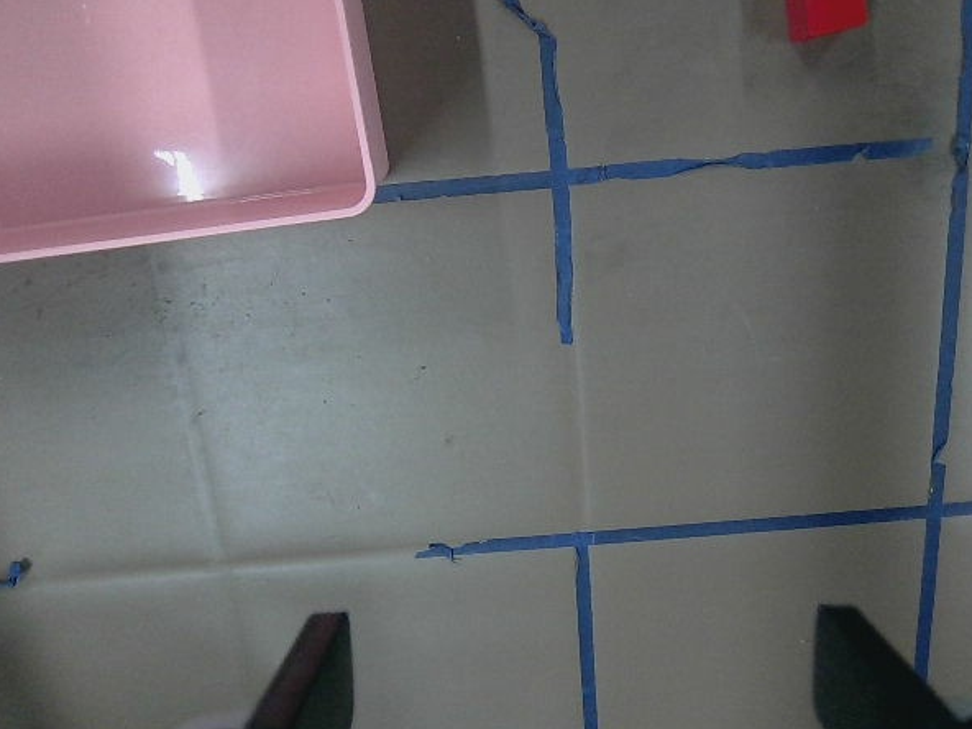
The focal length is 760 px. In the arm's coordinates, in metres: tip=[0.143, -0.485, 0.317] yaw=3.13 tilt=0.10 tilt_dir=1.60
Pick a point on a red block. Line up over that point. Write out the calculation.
Red block: at (826, 2)
Where the gripper would land: (539, 334)
Error right in the image ≈ 0.152 m
Error up in the image ≈ 0.183 m
Image right, in the arm's axes = (cos(yaw), sin(yaw)) = (cos(3.13), sin(3.13)) = (-1.000, 0.012)
Image up, in the arm's axes = (-sin(yaw), cos(yaw)) = (-0.012, -1.000)
Move = error right × image right + error up × image up = 0.152 × (-1.000, 0.012) + 0.183 × (-0.012, -1.000) = (-0.154, -0.181) m
Goal = tip + move = (0.143, -0.485) + (-0.154, -0.181) = (-0.011, -0.666) m
Distance to move = √((-0.154)² + (-0.181)²) = 0.238 m
Lined up before the move (within 0.02 m)? 0.238 ≥ 0.02, so no
